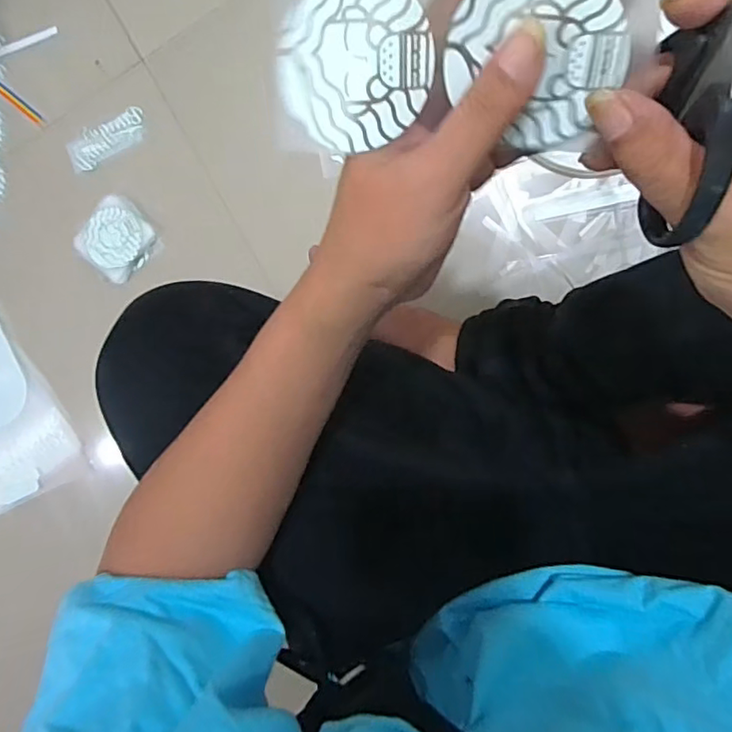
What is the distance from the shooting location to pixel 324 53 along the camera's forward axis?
0.21 meters

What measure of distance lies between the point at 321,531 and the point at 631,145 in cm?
35.6

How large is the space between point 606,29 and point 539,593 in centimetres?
33.5

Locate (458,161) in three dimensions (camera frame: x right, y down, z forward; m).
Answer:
(0.036, -0.082, 0.214)

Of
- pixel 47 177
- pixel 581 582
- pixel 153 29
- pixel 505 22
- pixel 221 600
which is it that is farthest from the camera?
pixel 47 177

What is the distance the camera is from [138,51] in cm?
60.9

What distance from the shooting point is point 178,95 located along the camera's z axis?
599mm

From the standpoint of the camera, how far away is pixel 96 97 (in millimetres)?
644

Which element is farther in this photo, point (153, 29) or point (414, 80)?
point (153, 29)

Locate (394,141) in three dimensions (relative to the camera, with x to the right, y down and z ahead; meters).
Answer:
(0.012, -0.095, 0.224)

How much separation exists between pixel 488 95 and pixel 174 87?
1.709 feet

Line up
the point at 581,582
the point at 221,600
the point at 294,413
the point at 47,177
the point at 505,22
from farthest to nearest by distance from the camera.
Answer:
the point at 47,177 > the point at 581,582 > the point at 221,600 > the point at 294,413 > the point at 505,22

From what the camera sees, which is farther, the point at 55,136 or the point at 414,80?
the point at 55,136

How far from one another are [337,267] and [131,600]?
8.79 inches

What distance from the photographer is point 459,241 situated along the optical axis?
597 millimetres

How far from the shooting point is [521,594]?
401 millimetres

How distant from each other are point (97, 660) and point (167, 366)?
187mm

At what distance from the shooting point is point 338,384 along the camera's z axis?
324mm

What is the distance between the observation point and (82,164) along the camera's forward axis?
2.146 ft

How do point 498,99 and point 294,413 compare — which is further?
point 294,413

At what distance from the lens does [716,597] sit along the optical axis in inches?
13.55

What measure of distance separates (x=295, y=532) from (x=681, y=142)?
0.37m

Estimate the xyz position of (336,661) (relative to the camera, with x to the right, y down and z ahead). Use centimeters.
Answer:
(-2.1, 19.6, 43.2)
